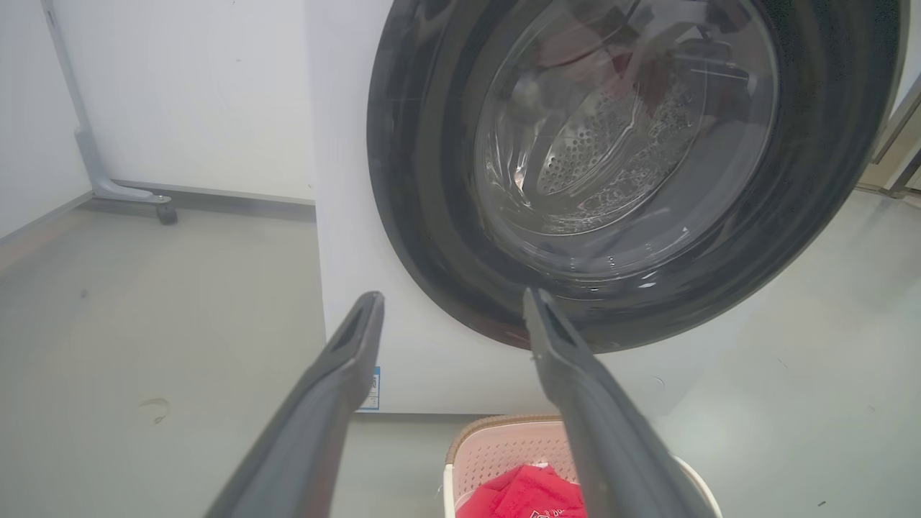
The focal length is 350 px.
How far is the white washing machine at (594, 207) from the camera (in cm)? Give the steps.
Physical span ~ 50.7 cm
Opposite edges: (316, 207), (838, 207)
Span in pixels = 838 - 316 = 522 px
Distance = focal length * physical span / span in pixels = 350 * 50.7 / 522 = 34.0 cm
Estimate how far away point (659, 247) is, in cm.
38.9
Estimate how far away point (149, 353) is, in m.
0.62
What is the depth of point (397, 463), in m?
0.53
